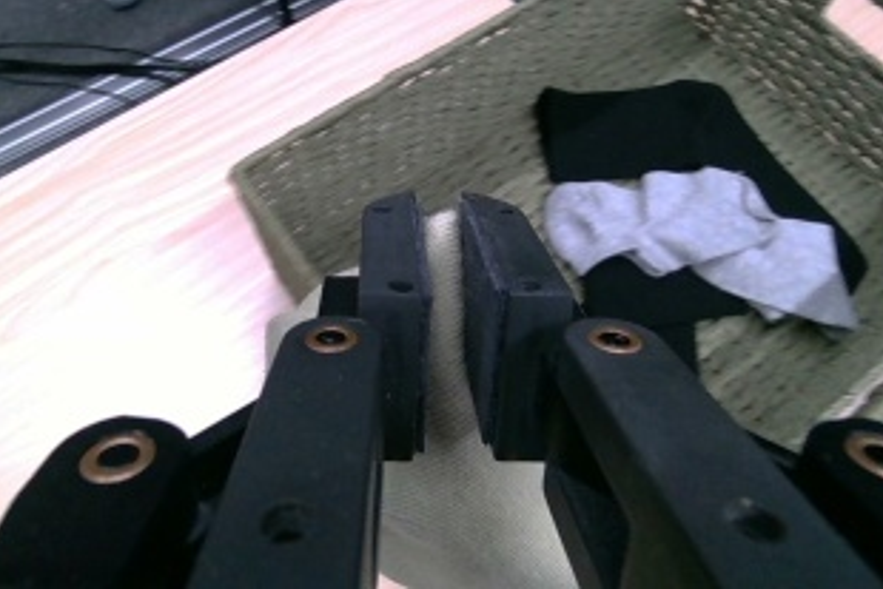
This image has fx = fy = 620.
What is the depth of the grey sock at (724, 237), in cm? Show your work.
Physical size: about 18.1 cm
Endpoints: (549, 197), (838, 264)
Size in pixels = sqrt((838 - 549)^2 + (264 - 197)^2) = 297 px
Distance from the camera = focal length * physical size / size in pixels = 620 * 18.1 / 297 = 37.8 cm
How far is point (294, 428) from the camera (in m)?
0.06
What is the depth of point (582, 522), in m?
0.07
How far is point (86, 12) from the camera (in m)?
1.35
